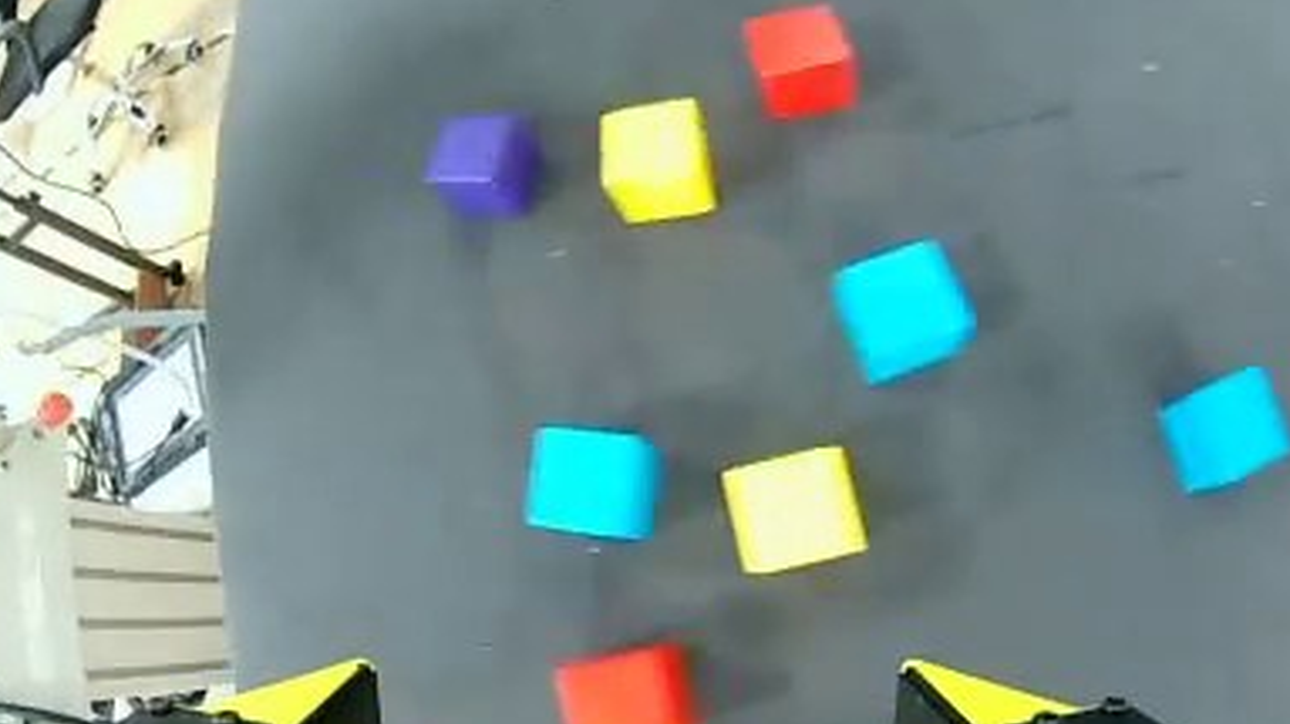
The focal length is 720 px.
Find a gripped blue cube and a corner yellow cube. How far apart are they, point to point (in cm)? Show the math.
Gripped blue cube: pixel (591, 479), depth ≈ 20.4 cm
Corner yellow cube: pixel (658, 176), depth ≈ 22.2 cm
Gap in the image plane ≈ 9.8 cm
Depth gap = 22.2 − 20.4 = 1.8 cm
Distance = √(gap in the image plane² + depth gap²) = √(9.8² + 1.8²) = 10.0 cm
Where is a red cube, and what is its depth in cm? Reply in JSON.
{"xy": [799, 52], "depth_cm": 22.1}
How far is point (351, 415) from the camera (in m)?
0.263
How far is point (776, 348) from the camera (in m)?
0.232
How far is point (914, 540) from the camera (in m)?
0.211
